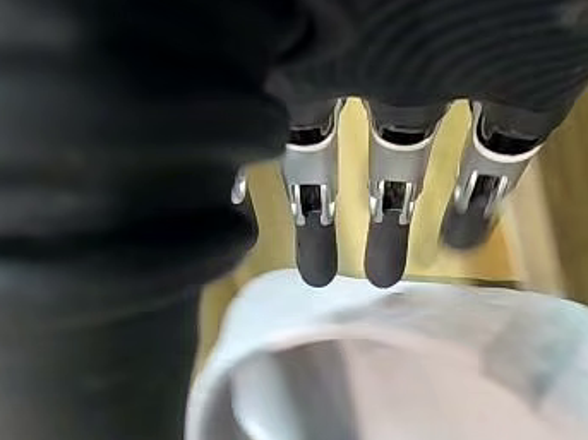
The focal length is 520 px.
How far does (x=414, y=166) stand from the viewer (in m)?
0.12

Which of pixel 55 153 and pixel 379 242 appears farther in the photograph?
pixel 379 242

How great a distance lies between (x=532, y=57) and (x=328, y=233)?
8.3cm

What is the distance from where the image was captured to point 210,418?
18.2 centimetres

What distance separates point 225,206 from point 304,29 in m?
0.02

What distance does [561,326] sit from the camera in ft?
0.43

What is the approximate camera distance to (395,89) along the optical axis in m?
0.07

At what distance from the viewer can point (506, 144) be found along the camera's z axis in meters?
0.11

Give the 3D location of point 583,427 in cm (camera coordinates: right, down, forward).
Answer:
(6.7, 4.8, 10.9)

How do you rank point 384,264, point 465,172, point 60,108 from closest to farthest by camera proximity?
point 60,108, point 465,172, point 384,264

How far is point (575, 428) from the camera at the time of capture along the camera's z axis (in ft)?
0.36

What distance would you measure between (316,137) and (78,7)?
77 mm

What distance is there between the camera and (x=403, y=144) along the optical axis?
11.7 centimetres

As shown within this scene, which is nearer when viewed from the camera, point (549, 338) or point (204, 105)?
point (204, 105)

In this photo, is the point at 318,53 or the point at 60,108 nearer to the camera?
the point at 60,108

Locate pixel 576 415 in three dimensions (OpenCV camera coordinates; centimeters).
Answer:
(6.7, 4.5, 11.0)

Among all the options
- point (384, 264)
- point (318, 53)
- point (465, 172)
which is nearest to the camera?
point (318, 53)

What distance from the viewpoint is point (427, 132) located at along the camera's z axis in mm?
116

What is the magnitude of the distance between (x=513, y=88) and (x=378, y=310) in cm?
9.9

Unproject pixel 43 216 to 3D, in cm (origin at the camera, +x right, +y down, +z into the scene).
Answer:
(-2.0, 0.0, 4.5)

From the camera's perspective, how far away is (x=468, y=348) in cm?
13.5

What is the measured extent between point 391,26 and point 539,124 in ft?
0.15

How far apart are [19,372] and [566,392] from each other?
0.381ft
